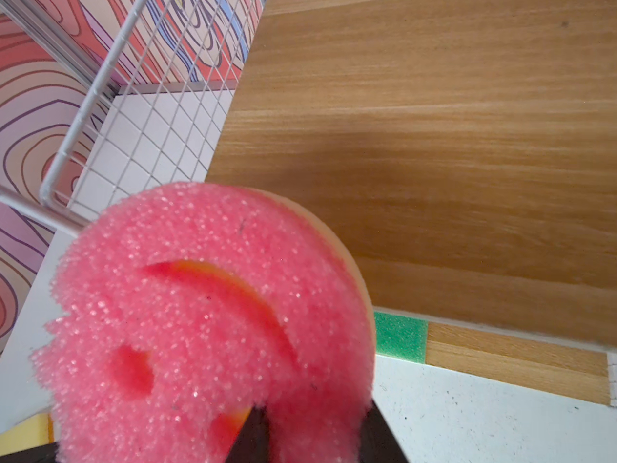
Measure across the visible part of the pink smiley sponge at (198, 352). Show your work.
Physical size: about 10.8 cm
Endpoints: (34, 352), (375, 352)
Size in pixels = 375 - 34 = 341 px
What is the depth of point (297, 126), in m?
0.18
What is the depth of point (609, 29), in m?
0.15
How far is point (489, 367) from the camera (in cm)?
31.8
